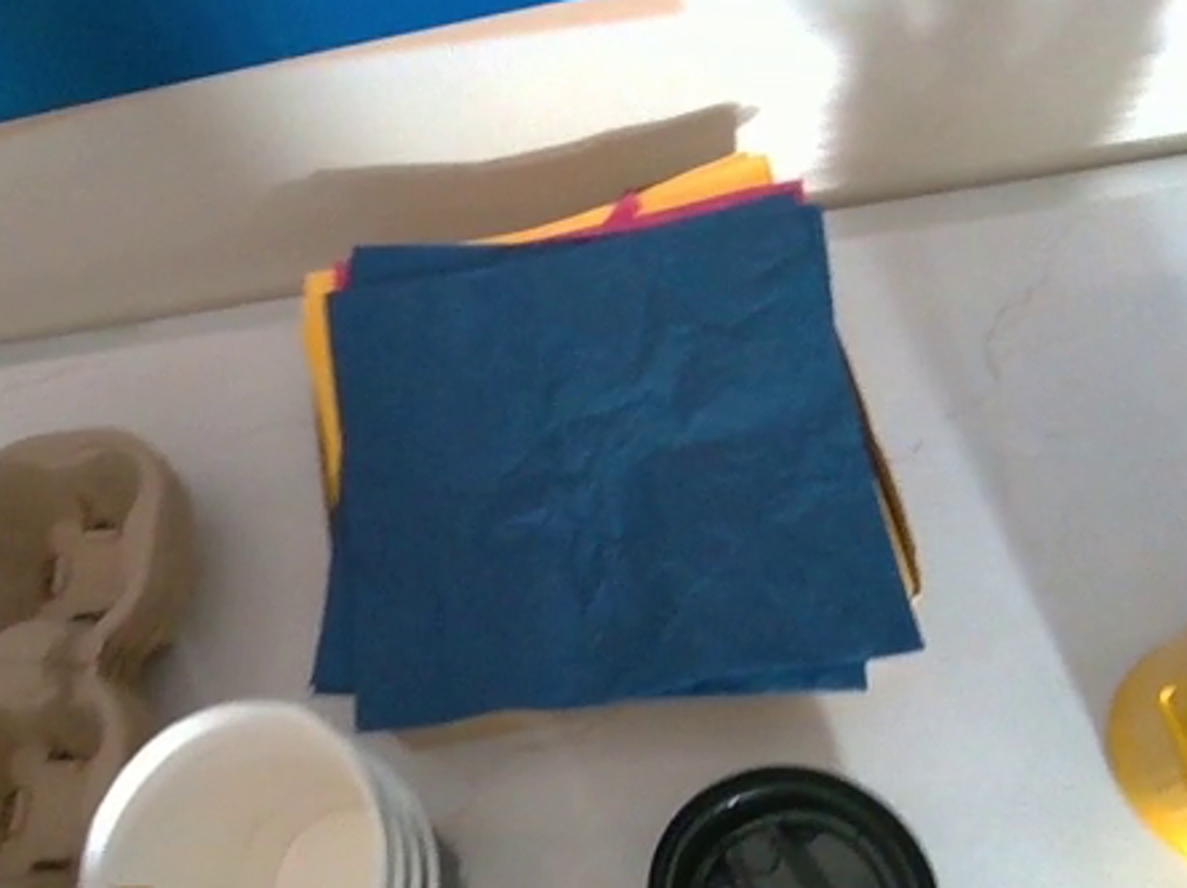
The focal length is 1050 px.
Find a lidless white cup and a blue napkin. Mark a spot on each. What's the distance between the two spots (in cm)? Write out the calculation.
Lidless white cup: pixel (284, 846), depth ≈ 37.9 cm
Blue napkin: pixel (609, 481), depth ≈ 39.6 cm
Offset in the image plane ≈ 18.0 cm
Depth offset = 39.6 − 37.9 = 1.7 cm
Straight-line distance = √(offset in the image plane² + depth offset²) = √(18.0² + 1.7²) = 18.1 cm
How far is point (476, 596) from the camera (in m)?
0.39
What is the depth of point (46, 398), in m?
0.57
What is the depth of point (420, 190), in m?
0.50
